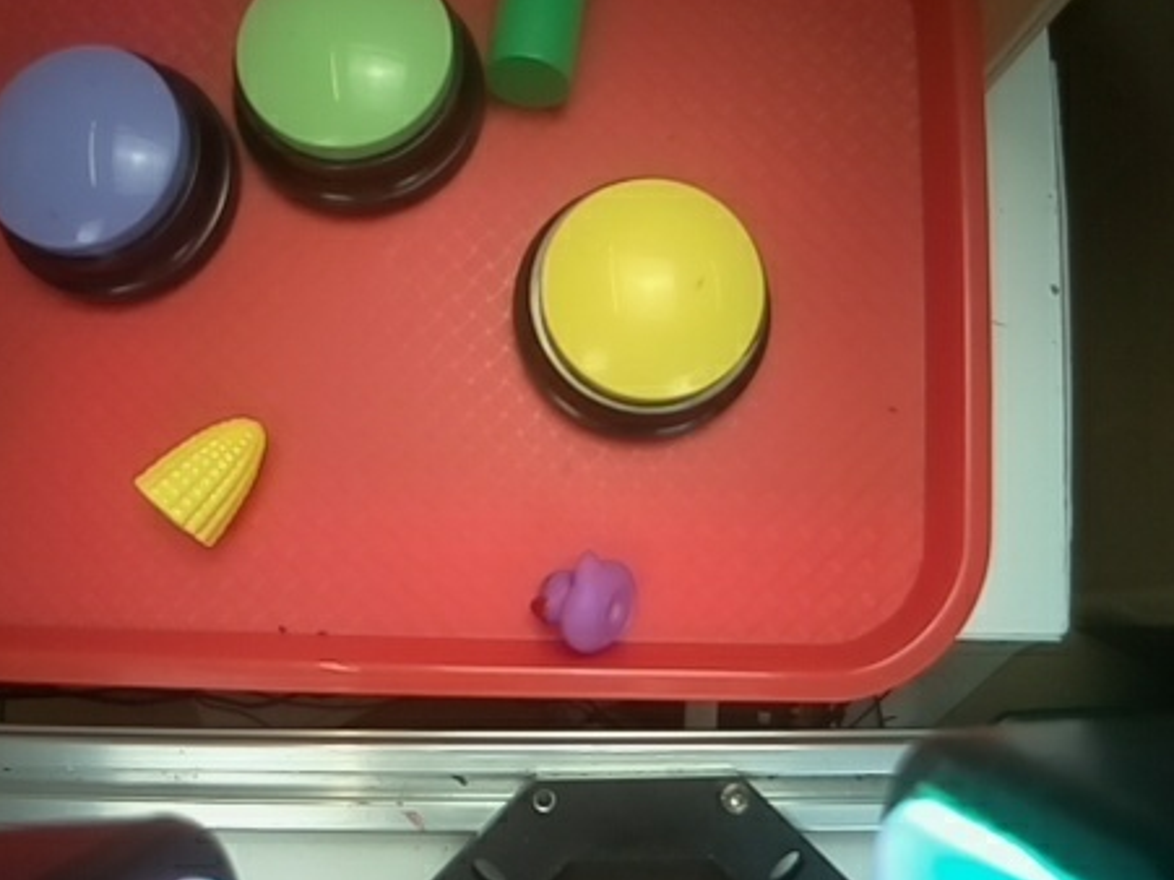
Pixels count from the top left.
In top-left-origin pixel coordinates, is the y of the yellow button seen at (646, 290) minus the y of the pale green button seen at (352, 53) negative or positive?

positive

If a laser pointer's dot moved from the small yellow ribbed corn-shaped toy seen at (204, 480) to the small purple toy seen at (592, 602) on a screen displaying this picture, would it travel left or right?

right

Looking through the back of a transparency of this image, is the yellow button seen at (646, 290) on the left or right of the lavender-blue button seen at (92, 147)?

left

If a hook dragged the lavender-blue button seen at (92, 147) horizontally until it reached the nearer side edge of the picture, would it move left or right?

left

